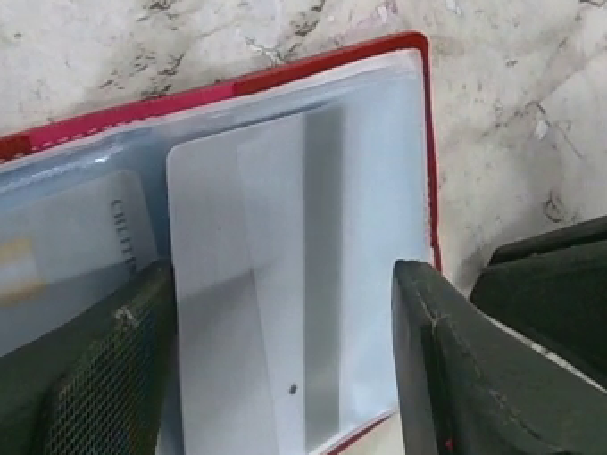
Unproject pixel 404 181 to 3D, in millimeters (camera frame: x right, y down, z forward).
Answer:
(25, -12, 189)

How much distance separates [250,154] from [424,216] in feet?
0.194

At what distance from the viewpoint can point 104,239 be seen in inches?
5.65

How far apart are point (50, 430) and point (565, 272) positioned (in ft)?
0.509

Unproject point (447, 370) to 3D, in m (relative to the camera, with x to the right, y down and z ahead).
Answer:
(0.017, 0.017, 0.093)

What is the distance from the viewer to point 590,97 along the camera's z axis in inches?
9.97

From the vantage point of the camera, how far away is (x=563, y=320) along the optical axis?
20.7cm

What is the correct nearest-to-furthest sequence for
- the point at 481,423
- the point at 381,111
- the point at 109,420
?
the point at 481,423, the point at 109,420, the point at 381,111

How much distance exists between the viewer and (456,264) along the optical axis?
0.750ft

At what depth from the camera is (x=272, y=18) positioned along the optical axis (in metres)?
0.171

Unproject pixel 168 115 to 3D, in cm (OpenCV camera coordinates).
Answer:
(-2.8, -2.3, 15.9)

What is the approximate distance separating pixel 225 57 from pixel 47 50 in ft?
0.127

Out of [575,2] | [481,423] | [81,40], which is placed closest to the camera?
[481,423]

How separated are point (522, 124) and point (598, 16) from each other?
0.049m

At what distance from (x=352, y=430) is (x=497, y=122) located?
0.098m

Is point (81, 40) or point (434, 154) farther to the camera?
point (434, 154)

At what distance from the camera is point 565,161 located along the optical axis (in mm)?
252

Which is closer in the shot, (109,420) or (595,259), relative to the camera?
(109,420)

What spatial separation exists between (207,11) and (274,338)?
0.072 metres

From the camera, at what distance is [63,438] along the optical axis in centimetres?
8.1

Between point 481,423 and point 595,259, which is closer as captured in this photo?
point 481,423

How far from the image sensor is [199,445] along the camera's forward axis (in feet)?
0.547

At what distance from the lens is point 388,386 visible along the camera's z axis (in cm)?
20.4
